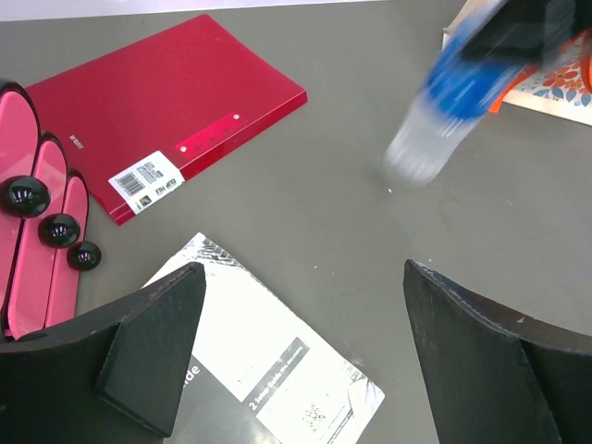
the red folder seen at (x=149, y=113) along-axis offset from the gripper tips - 33 centimetres
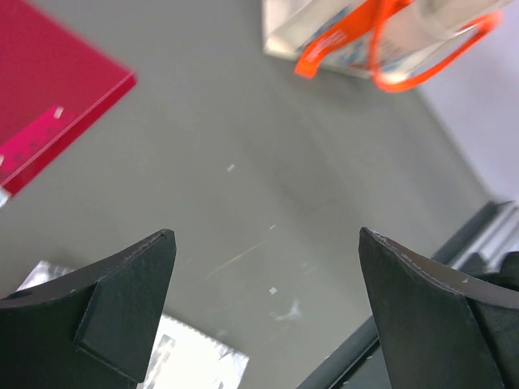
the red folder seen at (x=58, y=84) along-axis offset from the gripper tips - 28 centimetres
